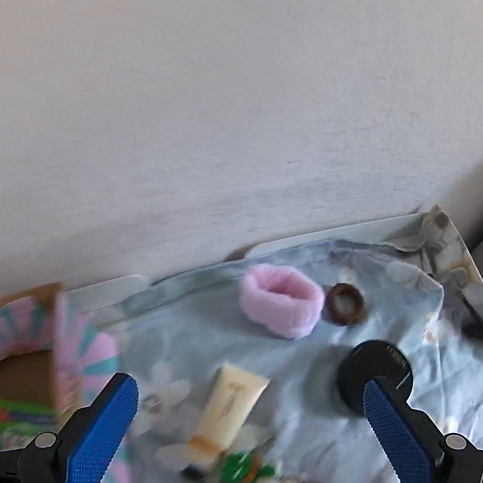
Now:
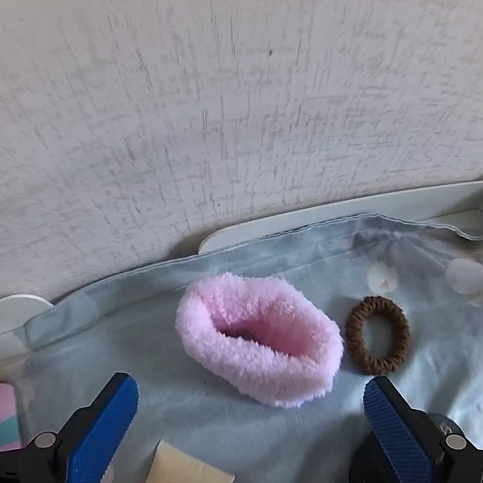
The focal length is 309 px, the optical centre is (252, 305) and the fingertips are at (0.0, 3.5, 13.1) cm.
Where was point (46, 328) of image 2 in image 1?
[143, 301]
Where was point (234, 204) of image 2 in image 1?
[264, 231]
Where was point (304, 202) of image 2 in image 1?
[301, 231]
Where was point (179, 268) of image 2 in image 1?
[233, 266]
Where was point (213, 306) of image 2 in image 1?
[259, 280]
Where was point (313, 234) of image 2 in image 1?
[306, 250]
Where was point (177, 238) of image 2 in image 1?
[233, 248]
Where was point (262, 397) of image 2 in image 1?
[284, 329]
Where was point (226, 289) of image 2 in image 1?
[265, 270]
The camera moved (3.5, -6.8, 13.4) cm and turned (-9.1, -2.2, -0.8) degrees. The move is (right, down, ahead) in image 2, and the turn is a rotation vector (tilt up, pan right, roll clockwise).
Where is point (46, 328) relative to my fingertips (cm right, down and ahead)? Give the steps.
Match in image 1: (143, 301)
Lens distortion: too large to triangulate
Depth by eye ≈ 16.4 cm
Right of the camera ≈ -13.1 cm
Down from the camera ≈ 1.4 cm
Offset = (right, down, depth) - fingertips = (-13.1, 1.4, 16.4) - (0.0, 3.5, 13.1) = (-13.1, -2.1, 3.3) cm
Would the fingertips close on that exact spot? no
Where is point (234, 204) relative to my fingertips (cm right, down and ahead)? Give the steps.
Match in image 1: (264, 231)
Lens distortion: small
Corrected for the turn = (264, 231) rotated by (9.1, 2.2, 0.8) degrees = (278, 177)
Parallax in x = 278 - 234 = 44 px
Pixels from centre = 278 - 252 = 26 px
Depth = (focal length × move right - pixels from centre × move ahead) / parallax = (309 × 3.5 - 26 × 13.4) / 44 = (1081.5 - 348.4) / 44 = 733.1 / 44 = 16.7 cm
Right of the camera ≈ -1.0 cm
Down from the camera ≈ -5.6 cm
Offset = (right, down, depth) - fingertips = (-1.0, -5.6, 16.7) - (0.0, 3.5, 13.1) = (-1.0, -9.1, 3.6) cm
Would the fingertips close on that exact spot? no
